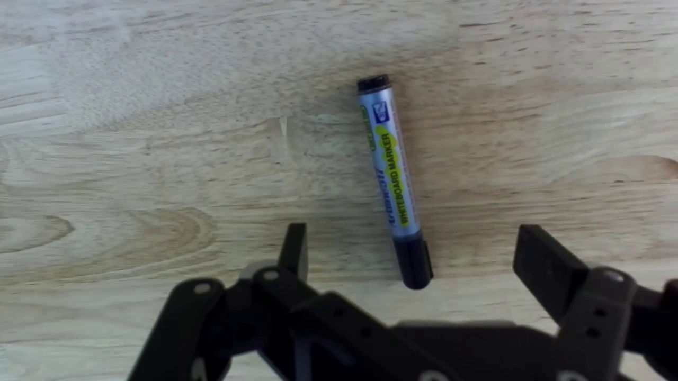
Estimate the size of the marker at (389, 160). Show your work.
Actual size ≈ 12.8 cm
Edges: (371, 76), (418, 289)
Size in the image = sqrt((418 - 371)^2 + (289 - 76)^2) = 218 px
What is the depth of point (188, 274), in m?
0.262
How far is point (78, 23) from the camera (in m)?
0.209
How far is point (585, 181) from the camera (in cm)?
22.1
